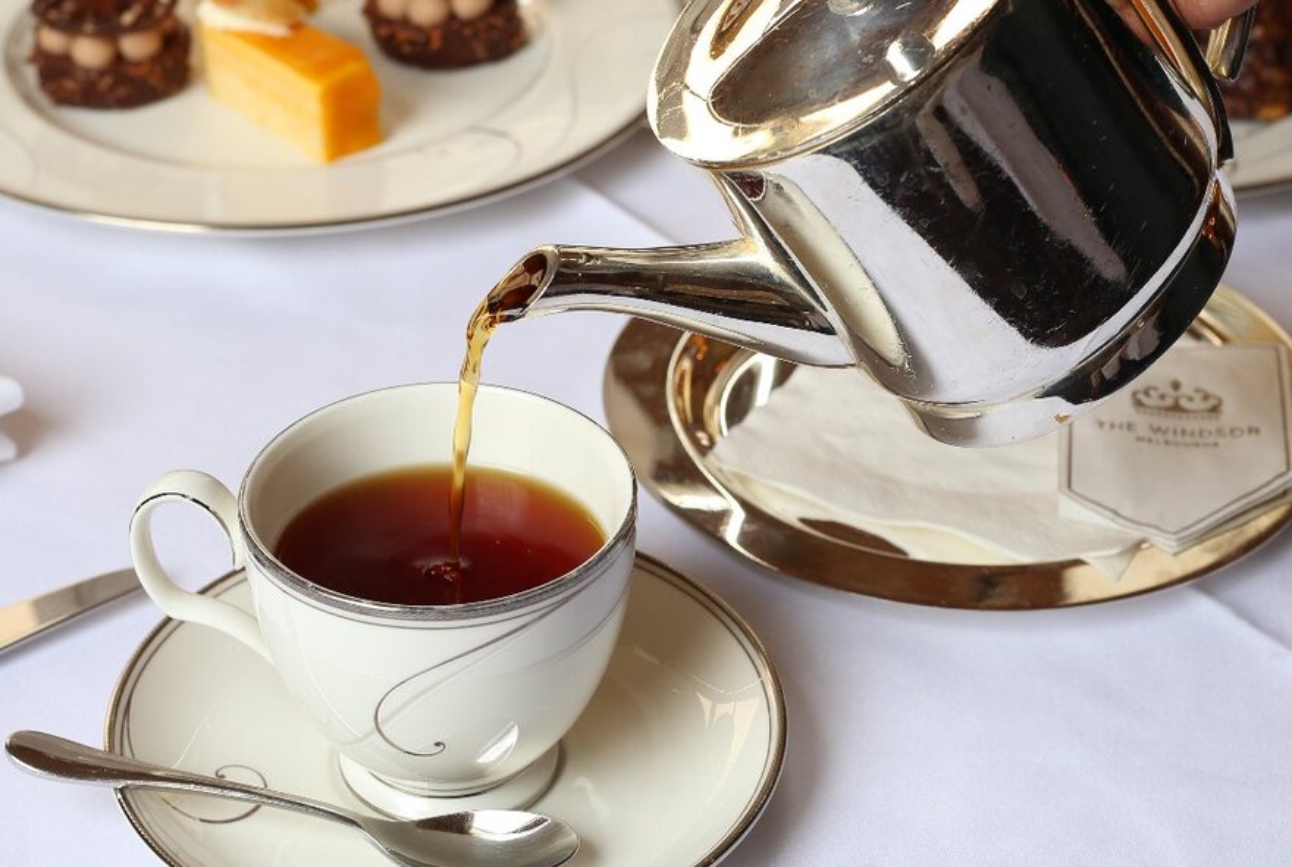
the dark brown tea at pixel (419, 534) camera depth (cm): 56.4
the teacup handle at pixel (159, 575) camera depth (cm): 54.3
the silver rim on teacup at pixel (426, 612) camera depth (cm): 49.7
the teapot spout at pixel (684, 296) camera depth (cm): 54.0
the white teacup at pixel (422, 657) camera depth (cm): 50.4
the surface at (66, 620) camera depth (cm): 59.3
